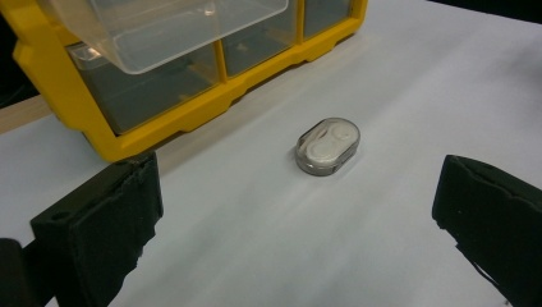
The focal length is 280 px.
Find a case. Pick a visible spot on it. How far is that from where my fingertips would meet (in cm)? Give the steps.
Where the fingertips would meet: at (294, 172), depth ≈ 11.4 cm
Case: at (327, 146), depth ≈ 23.6 cm
Forward = object depth − fingertip depth = 23.6 − 11.4 = 12.2 cm
Right of the fingertips ≈ 3.9 cm
Down from the fingertips ≈ -1.4 cm
Straight-line distance = √(forward² + right² + down²) = √(12.2² + 3.9² + (-1.4)²) = 12.9 cm
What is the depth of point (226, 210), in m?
0.21
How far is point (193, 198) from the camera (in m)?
0.22
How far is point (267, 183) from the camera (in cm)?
23.2
